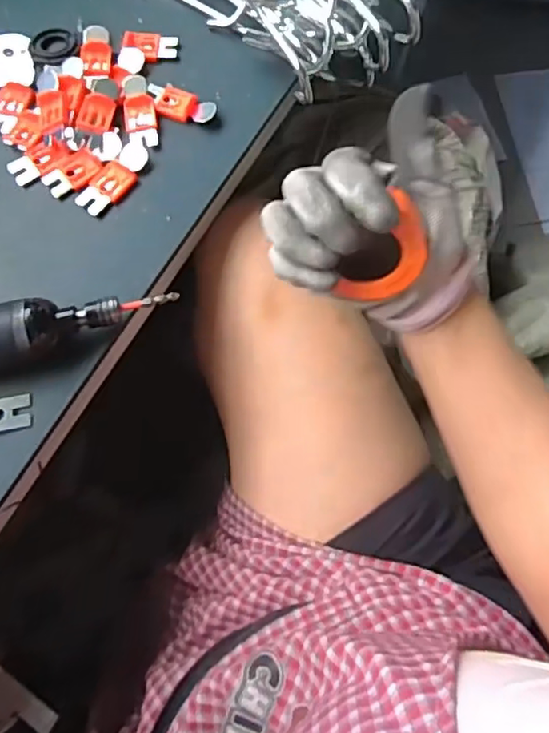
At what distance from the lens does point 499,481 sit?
14.88 inches

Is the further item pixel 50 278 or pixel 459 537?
pixel 459 537

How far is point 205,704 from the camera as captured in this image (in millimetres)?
399

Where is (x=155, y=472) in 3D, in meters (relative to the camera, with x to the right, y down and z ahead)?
(-0.177, 0.145, 0.964)

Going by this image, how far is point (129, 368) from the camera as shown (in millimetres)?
944

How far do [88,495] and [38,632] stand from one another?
0.17 m

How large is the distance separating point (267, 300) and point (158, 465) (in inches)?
21.83

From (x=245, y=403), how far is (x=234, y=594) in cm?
13.7

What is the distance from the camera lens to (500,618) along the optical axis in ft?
1.47

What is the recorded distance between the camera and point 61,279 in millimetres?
423

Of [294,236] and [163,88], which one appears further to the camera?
[163,88]

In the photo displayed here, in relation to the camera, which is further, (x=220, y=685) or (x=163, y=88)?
(x=163, y=88)

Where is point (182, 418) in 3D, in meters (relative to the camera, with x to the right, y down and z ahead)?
(-0.141, 0.069, 0.969)

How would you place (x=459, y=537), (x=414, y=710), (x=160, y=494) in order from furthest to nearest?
(x=160, y=494)
(x=459, y=537)
(x=414, y=710)

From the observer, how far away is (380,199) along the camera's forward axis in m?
0.28

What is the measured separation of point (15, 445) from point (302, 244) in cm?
23.2

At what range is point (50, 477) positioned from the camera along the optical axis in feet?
3.03

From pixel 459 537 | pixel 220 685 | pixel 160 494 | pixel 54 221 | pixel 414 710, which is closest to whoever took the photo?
pixel 414 710

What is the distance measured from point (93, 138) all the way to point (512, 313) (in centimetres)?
51.8

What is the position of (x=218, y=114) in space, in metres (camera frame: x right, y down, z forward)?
(-0.045, -0.202, 0.452)

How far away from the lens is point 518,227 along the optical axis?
1.08 m

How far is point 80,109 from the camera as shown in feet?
1.41

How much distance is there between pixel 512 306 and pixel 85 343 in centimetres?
52.1
